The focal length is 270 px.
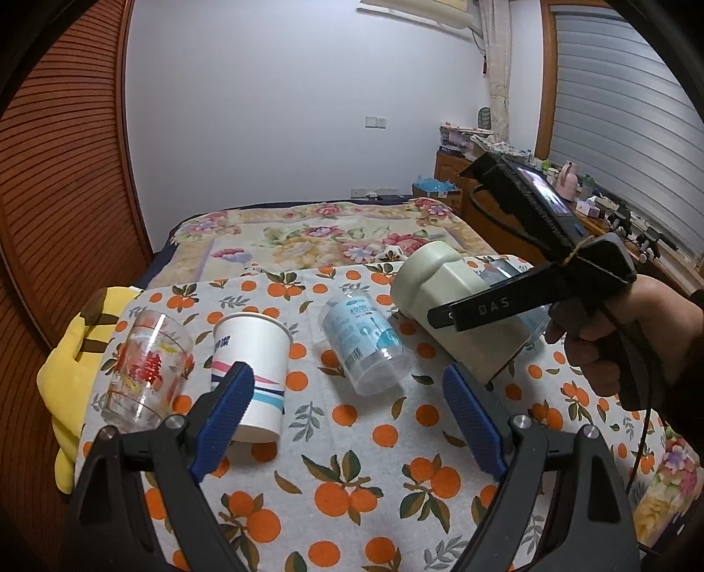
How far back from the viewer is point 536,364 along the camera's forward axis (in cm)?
24.9

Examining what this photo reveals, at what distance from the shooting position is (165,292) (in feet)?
1.011

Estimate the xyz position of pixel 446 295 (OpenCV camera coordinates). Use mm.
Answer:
(87, 3, 231)

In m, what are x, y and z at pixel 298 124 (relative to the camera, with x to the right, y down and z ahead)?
(-0.375, -1.224, 1.671)

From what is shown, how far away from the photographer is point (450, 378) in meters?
0.103

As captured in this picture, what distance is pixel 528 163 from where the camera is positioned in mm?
1480

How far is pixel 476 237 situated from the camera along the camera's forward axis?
42.98 inches

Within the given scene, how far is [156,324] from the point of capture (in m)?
0.186

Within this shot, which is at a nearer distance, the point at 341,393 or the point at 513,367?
the point at 341,393

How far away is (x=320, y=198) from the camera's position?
6.870ft

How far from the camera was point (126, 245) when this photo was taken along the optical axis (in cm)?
77.8

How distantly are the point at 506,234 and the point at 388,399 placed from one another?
168.0 centimetres

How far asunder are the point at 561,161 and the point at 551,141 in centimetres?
18.1

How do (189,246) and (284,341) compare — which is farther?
(189,246)

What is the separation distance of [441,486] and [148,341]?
256 millimetres

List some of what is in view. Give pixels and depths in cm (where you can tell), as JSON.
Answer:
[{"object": "printed glass", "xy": [144, 364]}, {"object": "orange-print tablecloth", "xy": [395, 475], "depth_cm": 16.4}, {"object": "paper cup", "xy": [258, 348], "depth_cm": 18.3}]

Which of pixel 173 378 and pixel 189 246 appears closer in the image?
pixel 173 378

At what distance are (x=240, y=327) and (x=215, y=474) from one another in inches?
4.64
